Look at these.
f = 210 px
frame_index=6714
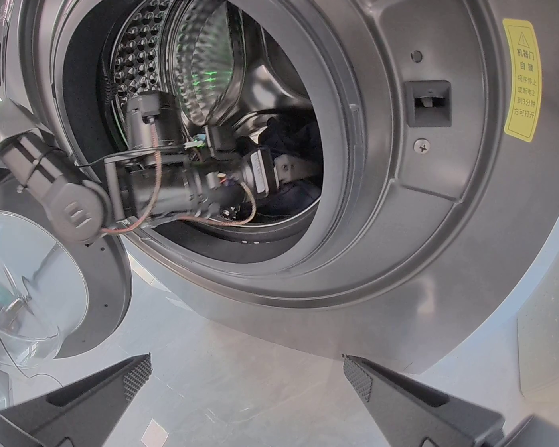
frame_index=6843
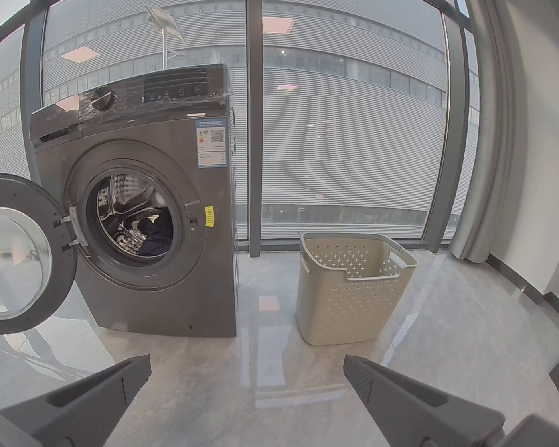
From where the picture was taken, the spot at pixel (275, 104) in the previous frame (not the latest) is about 14 inches away.
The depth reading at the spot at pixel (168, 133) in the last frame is 16 inches.
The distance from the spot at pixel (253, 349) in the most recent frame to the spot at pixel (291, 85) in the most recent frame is 51 inches.
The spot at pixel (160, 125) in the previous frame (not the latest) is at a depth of 6 inches.
